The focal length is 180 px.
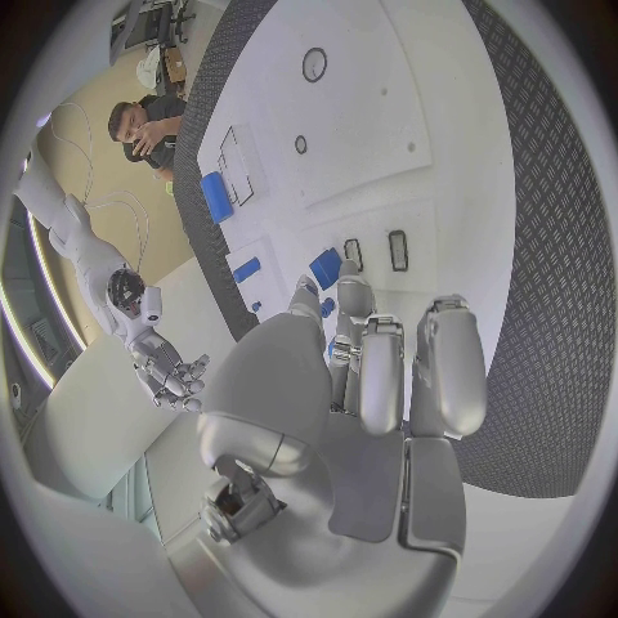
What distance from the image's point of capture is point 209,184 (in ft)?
0.651

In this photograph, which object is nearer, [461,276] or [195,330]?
[461,276]

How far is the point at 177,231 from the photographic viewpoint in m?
1.183

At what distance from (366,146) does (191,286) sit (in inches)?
63.24

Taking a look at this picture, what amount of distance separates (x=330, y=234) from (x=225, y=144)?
0.499ft

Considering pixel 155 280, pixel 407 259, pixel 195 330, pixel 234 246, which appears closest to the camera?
pixel 407 259

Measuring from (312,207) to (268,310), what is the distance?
0.175m

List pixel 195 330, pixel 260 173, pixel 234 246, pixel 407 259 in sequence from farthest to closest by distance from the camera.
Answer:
pixel 195 330 → pixel 234 246 → pixel 260 173 → pixel 407 259

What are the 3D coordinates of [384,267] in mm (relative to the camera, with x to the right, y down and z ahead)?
(52, -26, 121)

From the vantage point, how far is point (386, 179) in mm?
93

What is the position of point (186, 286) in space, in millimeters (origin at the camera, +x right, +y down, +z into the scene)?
(-1068, -172, 1246)

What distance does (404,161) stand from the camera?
7.9 cm

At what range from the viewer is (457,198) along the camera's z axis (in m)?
0.072

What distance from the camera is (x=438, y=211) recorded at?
8.3cm

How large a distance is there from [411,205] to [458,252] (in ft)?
0.127

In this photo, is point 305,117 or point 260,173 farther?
point 260,173

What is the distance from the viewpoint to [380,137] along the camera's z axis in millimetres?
80

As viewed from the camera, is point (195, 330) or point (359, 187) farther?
point (195, 330)

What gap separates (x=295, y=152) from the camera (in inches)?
4.78

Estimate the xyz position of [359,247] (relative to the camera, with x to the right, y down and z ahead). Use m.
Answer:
(0.036, -0.039, 0.128)

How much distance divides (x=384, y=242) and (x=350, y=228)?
1.09 inches

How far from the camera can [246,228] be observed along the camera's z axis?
0.232 meters
